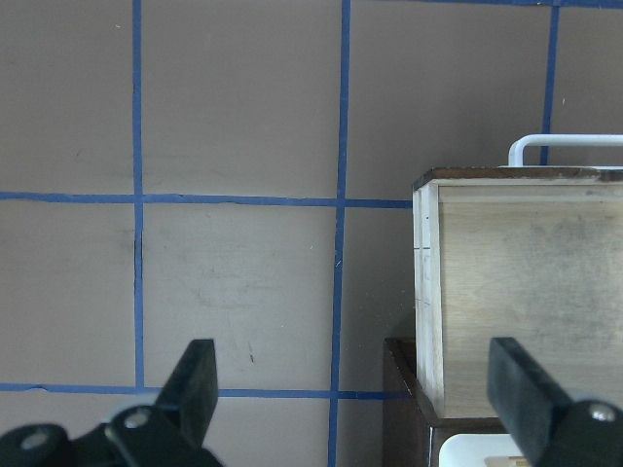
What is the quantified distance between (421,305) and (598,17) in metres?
0.406

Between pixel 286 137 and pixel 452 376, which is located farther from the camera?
pixel 286 137

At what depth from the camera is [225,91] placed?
1.734 feet

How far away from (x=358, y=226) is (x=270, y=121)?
0.162 meters

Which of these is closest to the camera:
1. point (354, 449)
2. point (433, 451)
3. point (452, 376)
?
point (433, 451)

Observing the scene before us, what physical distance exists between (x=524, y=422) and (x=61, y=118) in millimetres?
571

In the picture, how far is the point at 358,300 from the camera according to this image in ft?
1.808

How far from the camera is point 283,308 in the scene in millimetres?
551

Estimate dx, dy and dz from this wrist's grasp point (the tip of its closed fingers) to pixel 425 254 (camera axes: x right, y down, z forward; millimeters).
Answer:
(83, -19, 243)

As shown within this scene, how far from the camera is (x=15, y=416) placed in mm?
558

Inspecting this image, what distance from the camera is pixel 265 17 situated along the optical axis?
52.2cm

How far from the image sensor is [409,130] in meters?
0.535

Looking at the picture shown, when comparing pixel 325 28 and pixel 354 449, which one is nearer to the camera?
pixel 325 28

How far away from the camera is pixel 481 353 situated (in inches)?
16.95

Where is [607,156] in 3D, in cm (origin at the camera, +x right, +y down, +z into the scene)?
(34.5, -9.1, 54.2)

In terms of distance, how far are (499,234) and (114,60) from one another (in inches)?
18.29

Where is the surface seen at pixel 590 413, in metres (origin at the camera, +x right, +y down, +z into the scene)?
(0.057, 0.038, 0.096)

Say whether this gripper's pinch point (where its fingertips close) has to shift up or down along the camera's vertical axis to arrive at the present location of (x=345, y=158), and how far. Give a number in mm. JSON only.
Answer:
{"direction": "up", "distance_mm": 126}

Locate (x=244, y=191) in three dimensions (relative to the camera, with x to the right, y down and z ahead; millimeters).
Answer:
(-88, -49, 538)

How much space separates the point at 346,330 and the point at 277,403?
12.4 centimetres

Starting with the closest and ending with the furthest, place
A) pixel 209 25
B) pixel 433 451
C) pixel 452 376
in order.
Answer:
1. pixel 433 451
2. pixel 452 376
3. pixel 209 25

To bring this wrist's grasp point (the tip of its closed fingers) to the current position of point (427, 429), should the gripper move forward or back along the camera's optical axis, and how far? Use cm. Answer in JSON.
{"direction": "forward", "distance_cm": 19.9}

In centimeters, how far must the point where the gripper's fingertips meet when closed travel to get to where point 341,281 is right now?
39.1

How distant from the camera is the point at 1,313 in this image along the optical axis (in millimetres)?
547

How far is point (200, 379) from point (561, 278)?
0.408 metres

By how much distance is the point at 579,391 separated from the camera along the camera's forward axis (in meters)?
0.429

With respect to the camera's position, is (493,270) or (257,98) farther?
(257,98)
